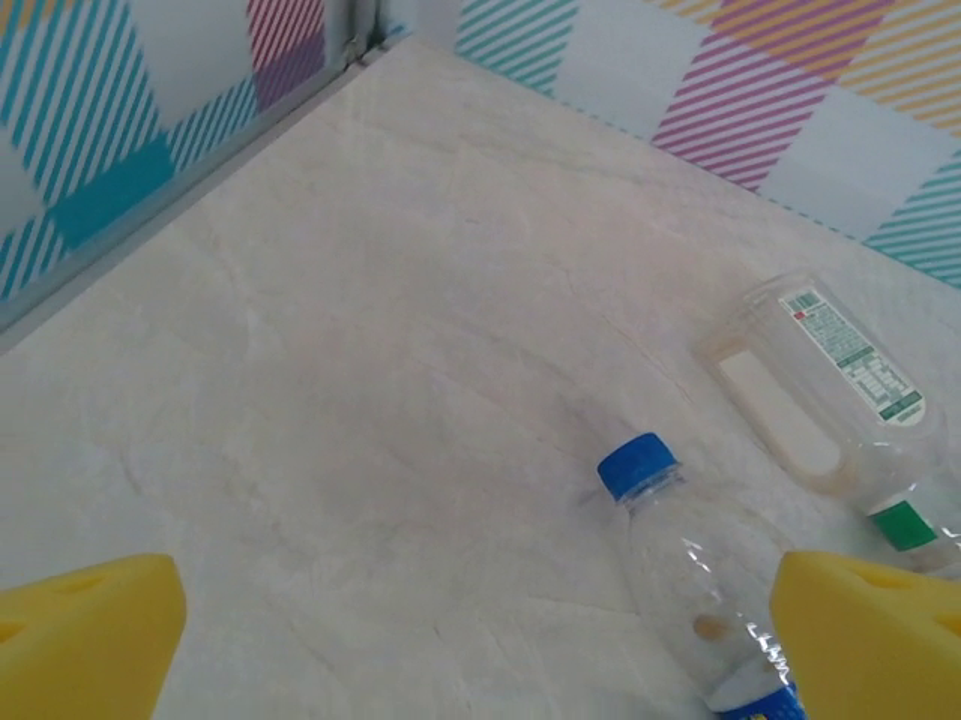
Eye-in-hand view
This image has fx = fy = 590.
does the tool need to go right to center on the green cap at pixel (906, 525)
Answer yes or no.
Yes.
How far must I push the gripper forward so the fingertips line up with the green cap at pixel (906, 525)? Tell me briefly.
Around 13.0 cm forward.
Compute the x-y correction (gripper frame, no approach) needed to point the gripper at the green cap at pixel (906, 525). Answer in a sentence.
Move 19.0 cm right and 10.4 cm down.
